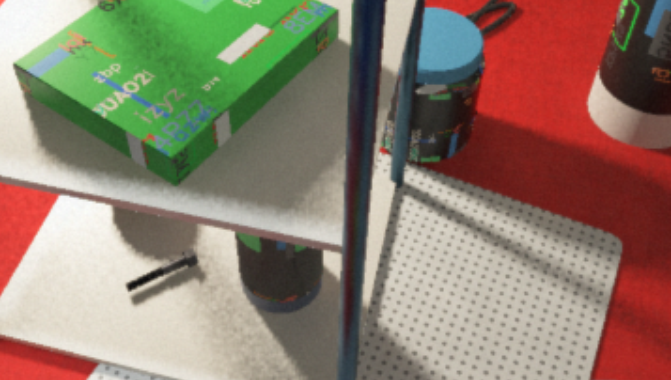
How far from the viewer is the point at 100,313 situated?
0.581 metres

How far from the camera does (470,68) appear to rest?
0.617 metres

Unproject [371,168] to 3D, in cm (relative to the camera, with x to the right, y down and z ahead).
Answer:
(1.4, -1.0, 33.9)

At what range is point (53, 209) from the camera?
0.637 metres

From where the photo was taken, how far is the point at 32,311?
0.580m

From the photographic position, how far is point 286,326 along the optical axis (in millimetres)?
579

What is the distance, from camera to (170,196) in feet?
1.336

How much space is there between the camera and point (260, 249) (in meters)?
0.527

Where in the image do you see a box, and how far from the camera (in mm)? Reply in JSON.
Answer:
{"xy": [177, 59], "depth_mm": 440}

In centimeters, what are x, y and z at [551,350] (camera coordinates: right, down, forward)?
(14.7, 10.9, 58.2)

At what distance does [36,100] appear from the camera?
44.8cm
